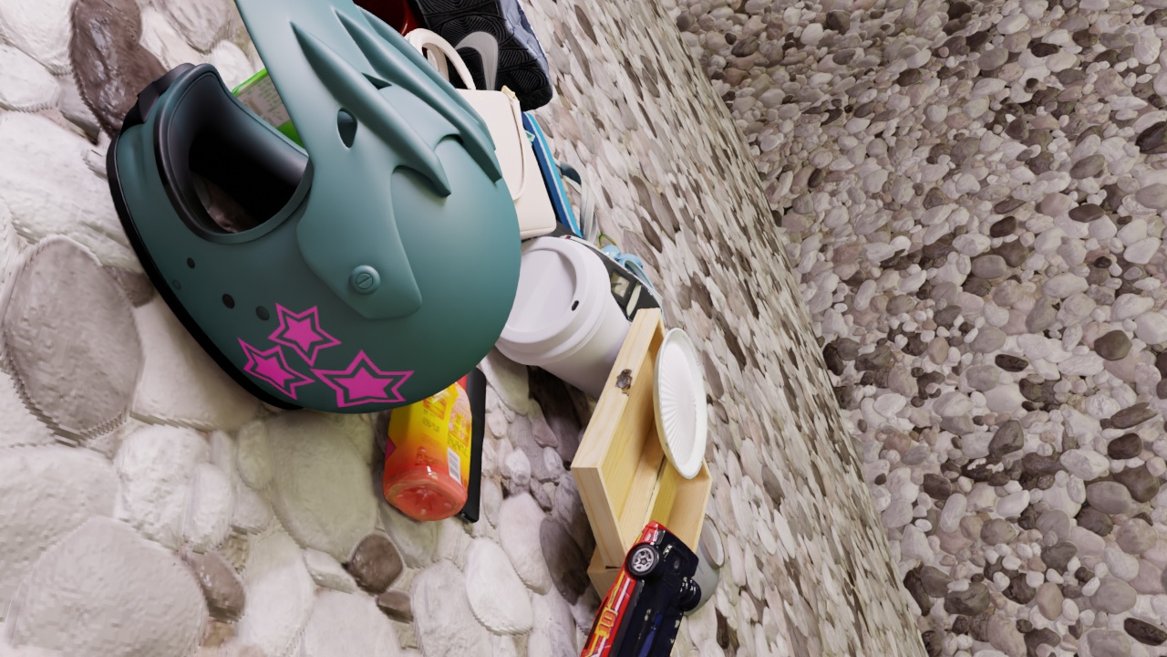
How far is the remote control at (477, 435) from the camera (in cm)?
69.7
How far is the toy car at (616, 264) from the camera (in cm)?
95.8
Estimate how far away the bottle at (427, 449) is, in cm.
63.5
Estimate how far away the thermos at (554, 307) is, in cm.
88.0
